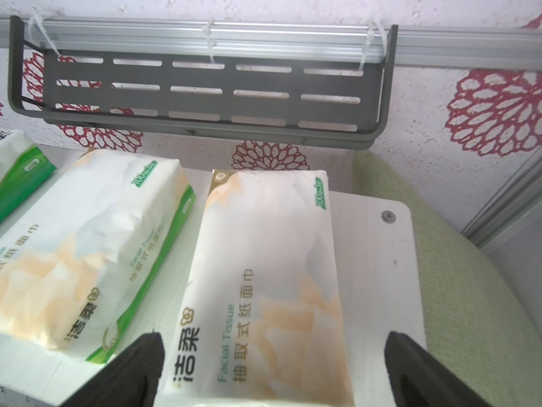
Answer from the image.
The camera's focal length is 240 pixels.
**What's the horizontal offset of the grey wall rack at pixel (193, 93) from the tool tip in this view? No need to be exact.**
11 centimetres left

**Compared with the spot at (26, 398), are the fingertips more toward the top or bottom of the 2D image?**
top

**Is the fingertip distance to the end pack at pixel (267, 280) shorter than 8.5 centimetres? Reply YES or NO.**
YES

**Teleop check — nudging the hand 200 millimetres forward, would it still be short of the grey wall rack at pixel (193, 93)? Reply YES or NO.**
YES

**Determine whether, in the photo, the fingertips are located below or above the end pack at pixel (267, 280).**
below

